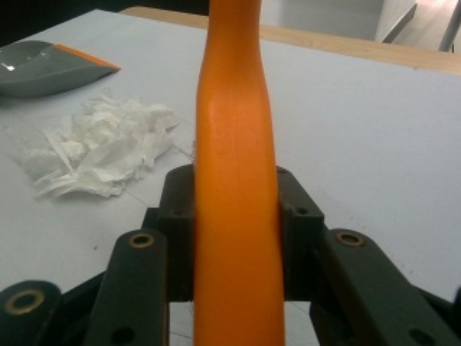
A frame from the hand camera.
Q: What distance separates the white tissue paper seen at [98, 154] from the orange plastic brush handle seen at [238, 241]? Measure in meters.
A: It's about 0.203 meters.
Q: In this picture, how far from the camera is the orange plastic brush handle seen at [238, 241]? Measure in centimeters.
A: Approximately 7.7 centimeters.
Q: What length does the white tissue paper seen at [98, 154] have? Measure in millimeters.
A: Looks like 132 millimeters.
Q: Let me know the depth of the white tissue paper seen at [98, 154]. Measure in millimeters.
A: The white tissue paper seen at [98, 154] sits about 256 millimeters away.
